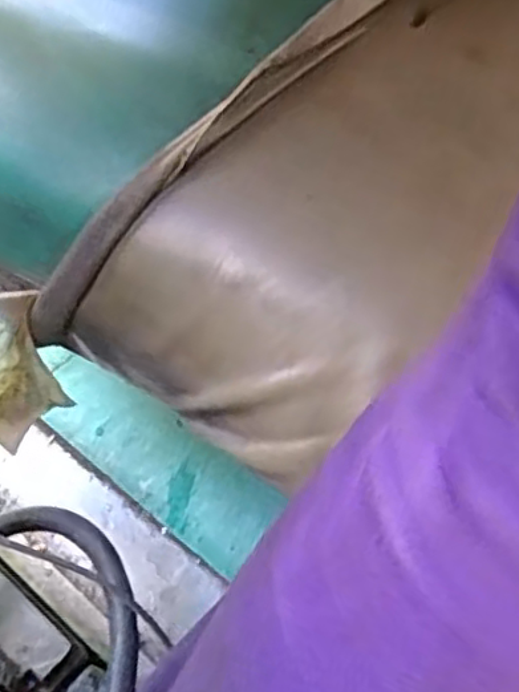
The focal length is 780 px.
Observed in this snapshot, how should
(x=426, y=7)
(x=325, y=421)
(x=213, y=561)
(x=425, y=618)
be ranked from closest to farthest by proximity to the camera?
(x=425, y=618) < (x=325, y=421) < (x=426, y=7) < (x=213, y=561)

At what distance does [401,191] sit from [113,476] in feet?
1.243

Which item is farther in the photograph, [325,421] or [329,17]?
[329,17]

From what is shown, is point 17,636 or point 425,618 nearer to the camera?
point 425,618

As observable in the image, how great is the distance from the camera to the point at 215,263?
0.261 metres

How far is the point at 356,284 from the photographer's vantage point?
254mm

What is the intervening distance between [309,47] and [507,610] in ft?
0.706

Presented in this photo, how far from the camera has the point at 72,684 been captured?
1.425 feet

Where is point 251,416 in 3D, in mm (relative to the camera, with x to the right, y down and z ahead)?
(-3, 24, 269)

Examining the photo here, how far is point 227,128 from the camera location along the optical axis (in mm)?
272

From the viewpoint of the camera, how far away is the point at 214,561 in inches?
21.52

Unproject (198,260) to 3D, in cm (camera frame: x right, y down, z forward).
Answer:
(-2.1, -2.9, 26.3)

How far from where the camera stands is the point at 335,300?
0.831ft

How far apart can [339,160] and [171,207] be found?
0.201ft

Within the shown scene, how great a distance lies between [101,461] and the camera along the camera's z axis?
58.5cm

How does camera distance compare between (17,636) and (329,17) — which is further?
(17,636)

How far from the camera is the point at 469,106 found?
28.7cm

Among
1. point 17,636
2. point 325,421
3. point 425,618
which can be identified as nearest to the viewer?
point 425,618

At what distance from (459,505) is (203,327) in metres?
0.125

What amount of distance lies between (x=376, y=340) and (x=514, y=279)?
8.8 centimetres

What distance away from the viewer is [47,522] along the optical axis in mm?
453

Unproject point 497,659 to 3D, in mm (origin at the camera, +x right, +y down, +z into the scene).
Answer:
(46, 61, 160)

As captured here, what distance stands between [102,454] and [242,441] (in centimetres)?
33.1
